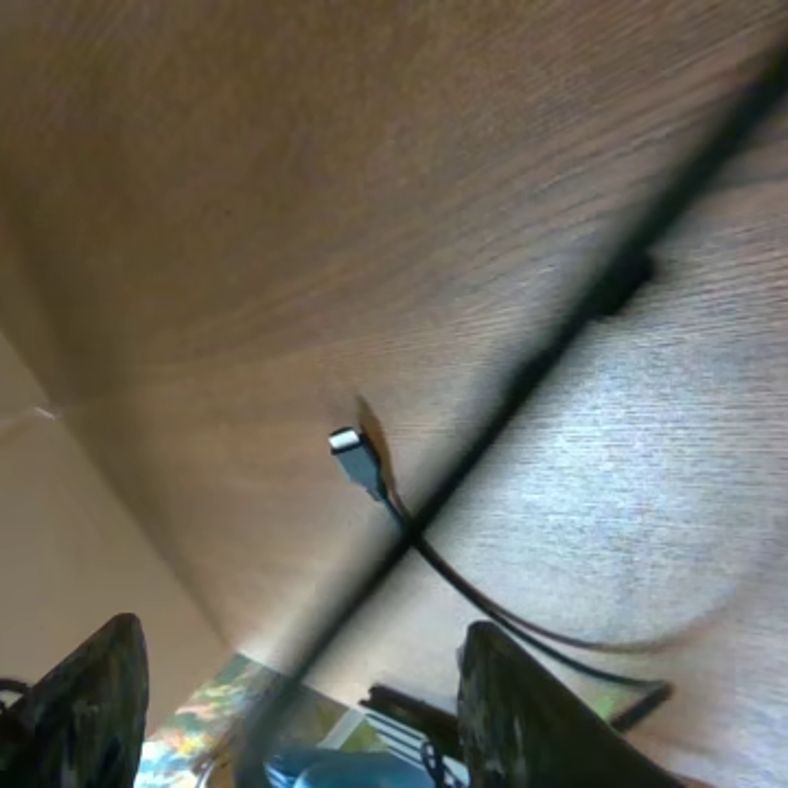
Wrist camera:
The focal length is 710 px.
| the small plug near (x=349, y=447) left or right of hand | right |
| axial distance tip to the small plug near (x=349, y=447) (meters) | 0.28 |
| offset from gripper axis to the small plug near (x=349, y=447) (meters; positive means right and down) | [0.02, 0.12] |
